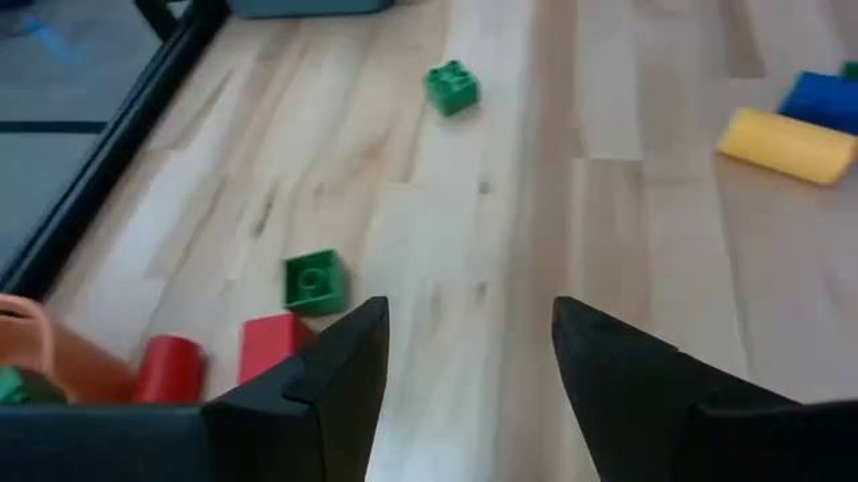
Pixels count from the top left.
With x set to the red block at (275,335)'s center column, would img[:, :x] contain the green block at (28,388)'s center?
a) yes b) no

a

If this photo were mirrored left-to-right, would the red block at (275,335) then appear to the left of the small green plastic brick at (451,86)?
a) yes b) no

b

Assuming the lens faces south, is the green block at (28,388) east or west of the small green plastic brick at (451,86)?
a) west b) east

b

